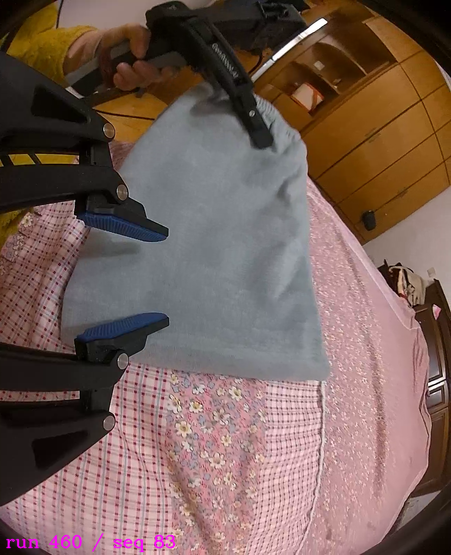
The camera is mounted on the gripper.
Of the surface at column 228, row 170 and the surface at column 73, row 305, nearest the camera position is the surface at column 73, row 305.
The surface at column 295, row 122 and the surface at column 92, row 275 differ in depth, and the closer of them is the surface at column 92, row 275.
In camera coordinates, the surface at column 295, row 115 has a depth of 136 cm.
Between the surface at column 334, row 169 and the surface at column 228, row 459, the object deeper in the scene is the surface at column 334, row 169.
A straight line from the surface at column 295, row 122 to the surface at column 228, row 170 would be 185 cm long.
